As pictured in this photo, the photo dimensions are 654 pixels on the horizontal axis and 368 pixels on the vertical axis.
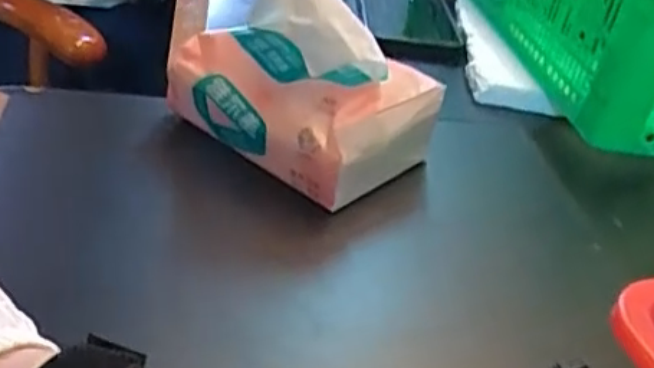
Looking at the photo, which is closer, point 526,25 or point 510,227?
point 510,227

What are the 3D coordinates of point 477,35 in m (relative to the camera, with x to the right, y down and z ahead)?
(0.119, -0.119, 0.646)

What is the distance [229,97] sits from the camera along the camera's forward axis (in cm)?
44.3

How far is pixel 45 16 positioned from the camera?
0.779 m

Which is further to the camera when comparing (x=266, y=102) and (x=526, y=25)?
(x=526, y=25)

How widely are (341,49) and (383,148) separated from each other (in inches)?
2.29

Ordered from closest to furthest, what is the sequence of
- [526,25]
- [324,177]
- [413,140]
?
[324,177] → [413,140] → [526,25]

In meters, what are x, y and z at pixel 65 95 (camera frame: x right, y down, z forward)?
(-0.165, -0.056, 0.493)

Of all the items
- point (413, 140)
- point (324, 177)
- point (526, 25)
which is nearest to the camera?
point (324, 177)

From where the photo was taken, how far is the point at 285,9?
46.6cm

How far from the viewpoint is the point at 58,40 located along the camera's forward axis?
2.588 feet

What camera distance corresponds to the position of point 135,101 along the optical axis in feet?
1.640

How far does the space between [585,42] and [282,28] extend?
210 millimetres

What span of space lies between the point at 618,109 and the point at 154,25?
2.052 ft

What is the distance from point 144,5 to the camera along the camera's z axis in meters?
0.970

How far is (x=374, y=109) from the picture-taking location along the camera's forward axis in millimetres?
433

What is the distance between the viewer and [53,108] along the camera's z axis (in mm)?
498

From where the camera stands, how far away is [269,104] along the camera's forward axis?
0.450 metres

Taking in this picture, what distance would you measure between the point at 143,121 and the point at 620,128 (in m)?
0.297

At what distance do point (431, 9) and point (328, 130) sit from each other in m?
0.466

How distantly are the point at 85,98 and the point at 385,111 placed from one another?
0.196 metres

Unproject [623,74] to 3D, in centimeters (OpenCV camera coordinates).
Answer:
(17.7, -6.6, 49.7)
